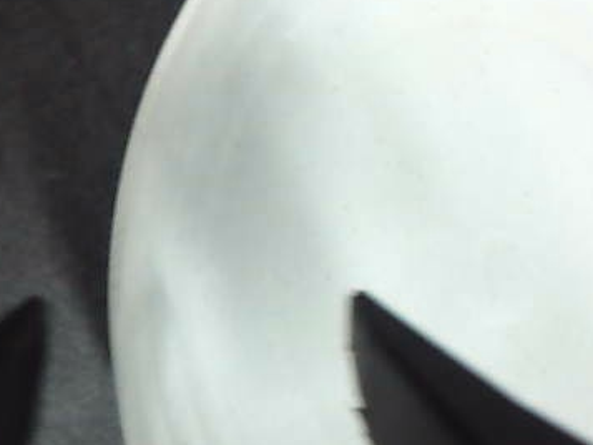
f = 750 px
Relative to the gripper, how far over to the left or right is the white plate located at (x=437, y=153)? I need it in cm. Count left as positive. -5.9
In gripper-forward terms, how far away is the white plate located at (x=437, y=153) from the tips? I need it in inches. 2.8
